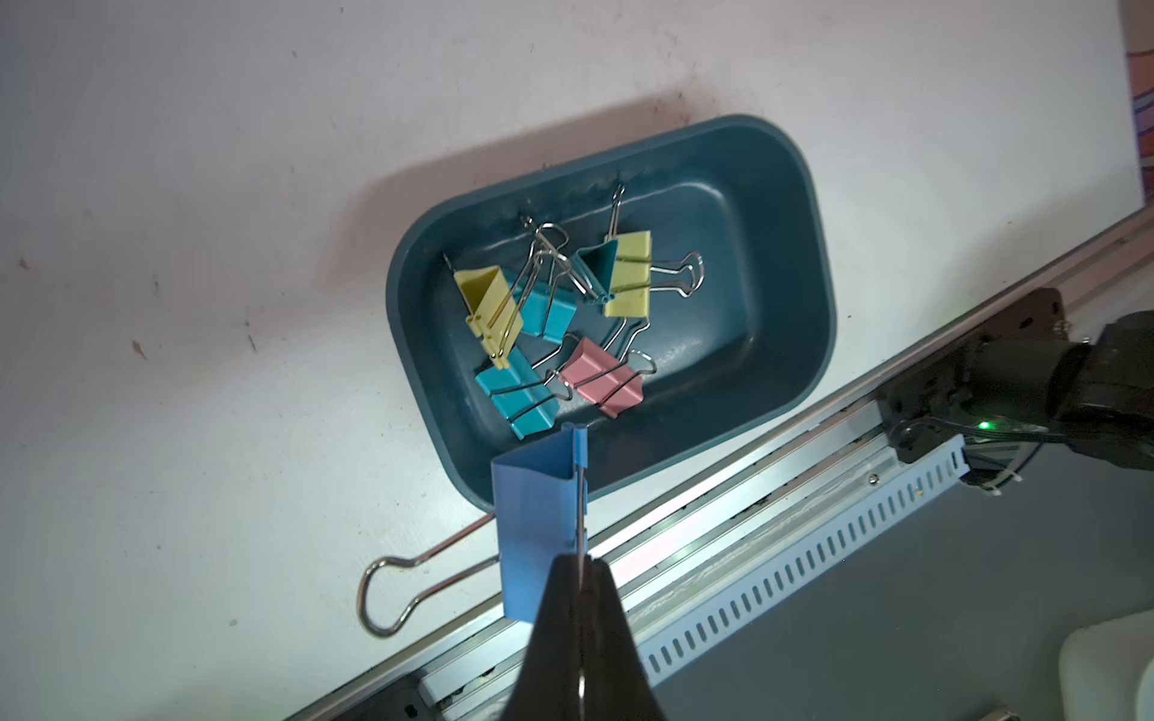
### How long is the yellow clip seen at (482, 283), as best you can tell?
A: 79 mm B: 117 mm C: 53 mm D: 175 mm
C

